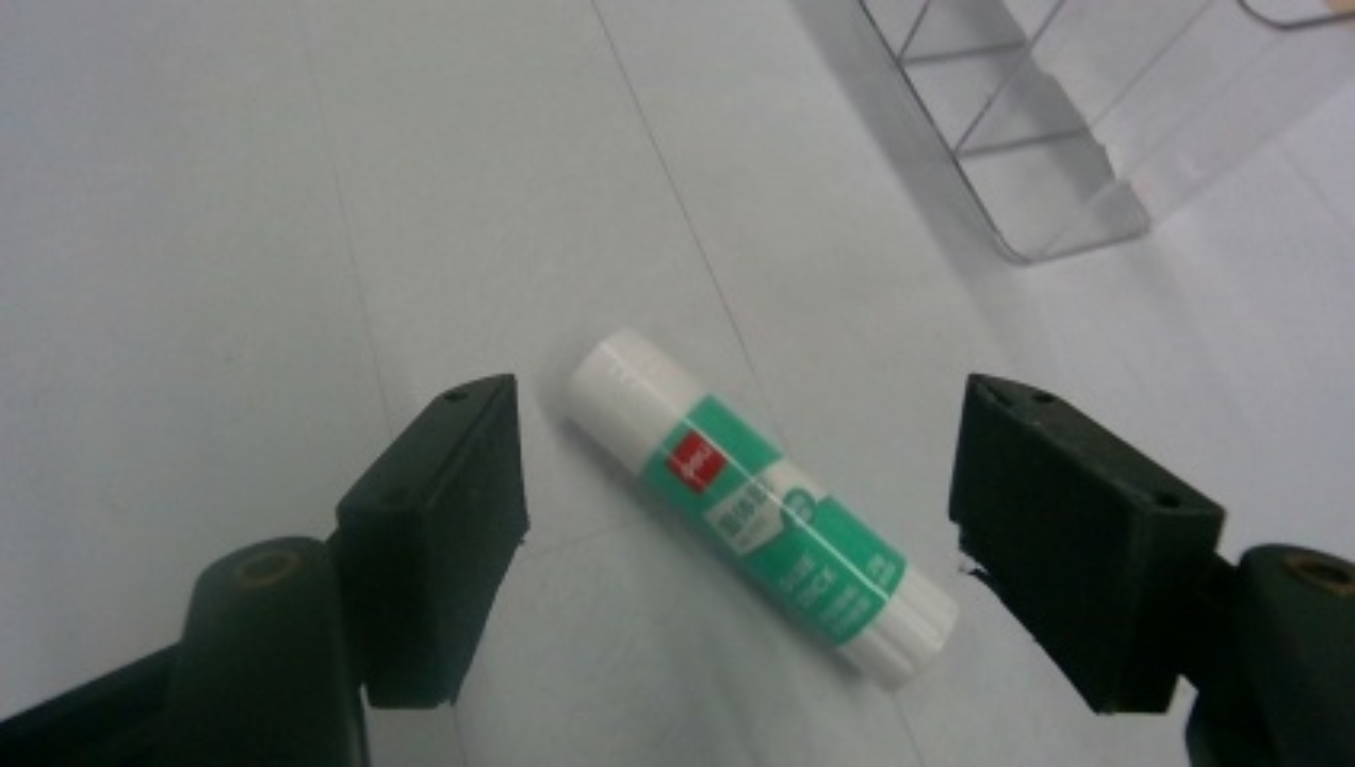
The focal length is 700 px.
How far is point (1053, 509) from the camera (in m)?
0.081
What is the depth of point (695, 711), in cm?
15.5
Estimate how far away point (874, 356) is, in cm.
19.5
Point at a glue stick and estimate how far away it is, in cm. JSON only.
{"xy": [835, 573], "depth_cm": 14.5}
